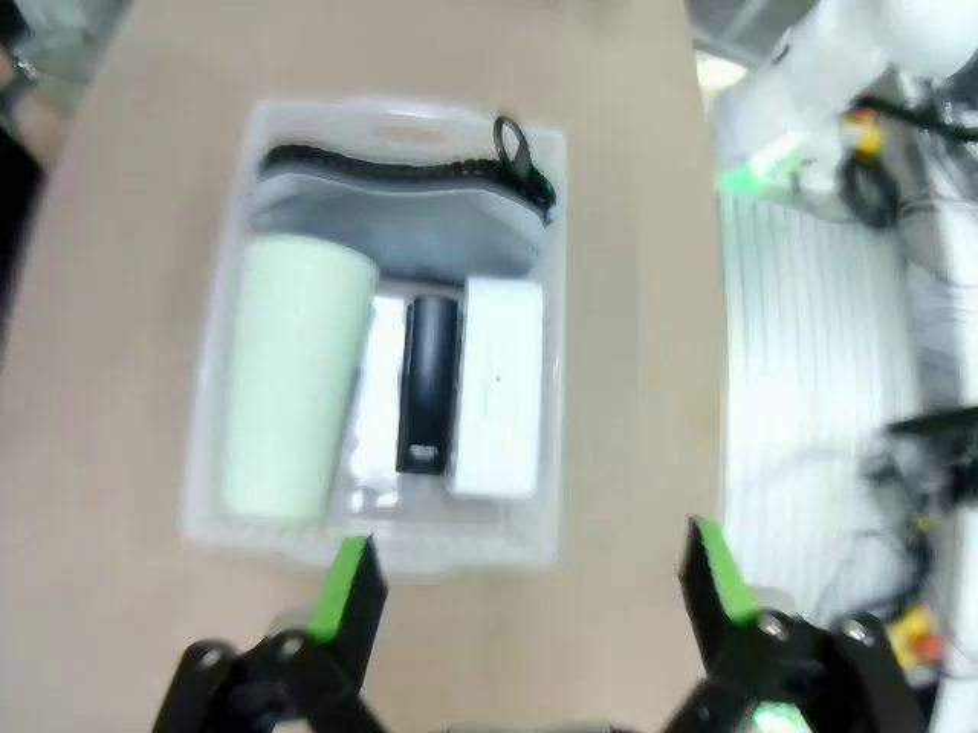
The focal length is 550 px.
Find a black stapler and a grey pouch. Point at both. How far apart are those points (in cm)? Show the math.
Black stapler: at (430, 384), depth ≈ 34.2 cm
Grey pouch: at (405, 229), depth ≈ 33.6 cm
Gap in the image plane ≈ 9.8 cm
Depth gap = 34.2 - 33.6 = 0.6 cm
Total distance = sqrt(gap in the image plane^2 + depth gap^2) = sqrt(9.8^2 + 0.6^2) = 9.8 cm
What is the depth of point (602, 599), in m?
0.386
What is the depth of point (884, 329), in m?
0.656
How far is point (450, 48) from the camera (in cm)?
43.3
